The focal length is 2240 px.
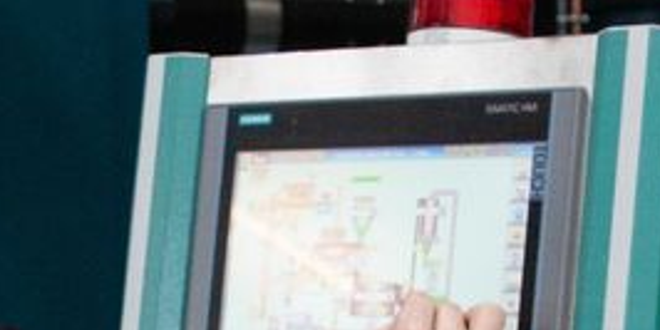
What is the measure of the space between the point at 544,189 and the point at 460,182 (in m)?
0.07

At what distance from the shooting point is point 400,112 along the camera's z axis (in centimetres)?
148

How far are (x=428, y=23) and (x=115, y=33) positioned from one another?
1.99 ft

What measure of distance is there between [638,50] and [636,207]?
0.10 m

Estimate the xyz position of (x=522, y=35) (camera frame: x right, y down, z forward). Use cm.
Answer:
(13, -9, 151)

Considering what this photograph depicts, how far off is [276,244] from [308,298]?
0.16ft

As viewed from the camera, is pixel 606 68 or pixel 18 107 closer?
pixel 606 68

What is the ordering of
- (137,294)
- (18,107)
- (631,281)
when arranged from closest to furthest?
(631,281)
(137,294)
(18,107)

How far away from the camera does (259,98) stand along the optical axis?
5.10 feet

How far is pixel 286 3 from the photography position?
2.55 meters

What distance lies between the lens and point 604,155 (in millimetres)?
1379

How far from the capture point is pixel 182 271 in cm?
158

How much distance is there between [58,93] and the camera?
2.00m

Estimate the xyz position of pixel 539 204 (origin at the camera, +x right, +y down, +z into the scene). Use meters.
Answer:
(0.13, 0.02, 1.40)

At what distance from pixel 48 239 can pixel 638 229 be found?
0.77m

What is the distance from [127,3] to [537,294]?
78 cm

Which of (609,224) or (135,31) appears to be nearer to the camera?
(609,224)

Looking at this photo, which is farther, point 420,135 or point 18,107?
point 18,107

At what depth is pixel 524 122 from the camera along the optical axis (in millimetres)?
1419

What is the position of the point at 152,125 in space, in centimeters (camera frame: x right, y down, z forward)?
(-13, -3, 162)

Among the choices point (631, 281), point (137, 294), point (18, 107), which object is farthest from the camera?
point (18, 107)

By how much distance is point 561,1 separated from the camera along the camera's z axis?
299cm

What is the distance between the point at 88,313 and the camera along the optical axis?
6.63 ft
